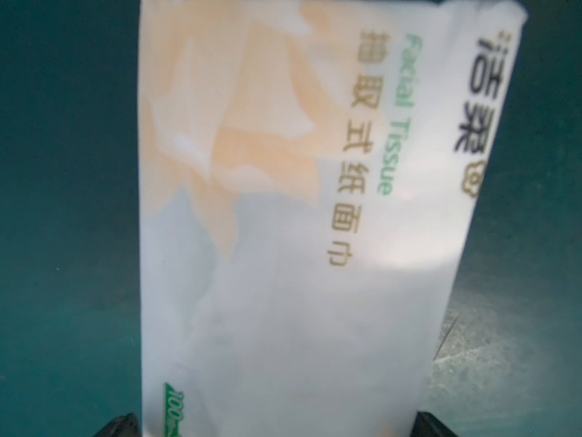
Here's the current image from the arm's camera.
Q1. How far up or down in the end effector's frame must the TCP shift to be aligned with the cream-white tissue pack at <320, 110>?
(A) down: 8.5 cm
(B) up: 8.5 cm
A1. (B)

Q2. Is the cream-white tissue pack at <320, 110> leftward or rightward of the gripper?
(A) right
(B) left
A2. (A)

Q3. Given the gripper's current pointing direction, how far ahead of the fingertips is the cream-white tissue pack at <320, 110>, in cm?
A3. 0.5 cm

